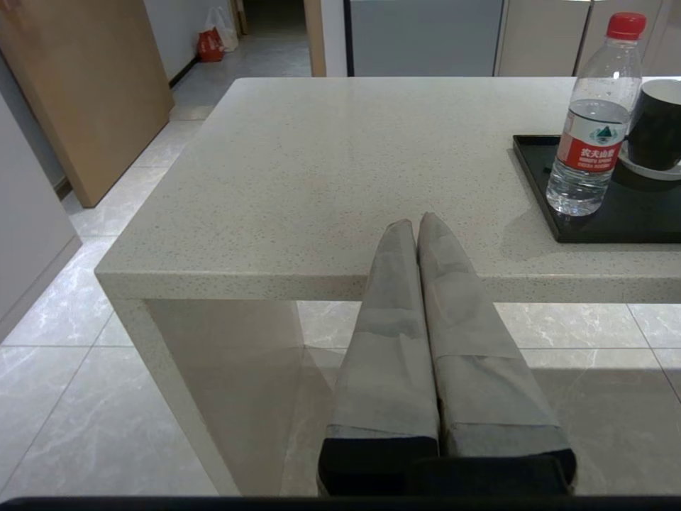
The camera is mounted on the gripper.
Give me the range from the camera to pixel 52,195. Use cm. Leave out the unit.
184.0
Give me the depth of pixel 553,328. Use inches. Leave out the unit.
58.1
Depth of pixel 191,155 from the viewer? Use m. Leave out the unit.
0.695
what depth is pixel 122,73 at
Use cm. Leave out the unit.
253.9
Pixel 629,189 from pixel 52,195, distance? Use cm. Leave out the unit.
193.8
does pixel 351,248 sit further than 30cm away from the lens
yep
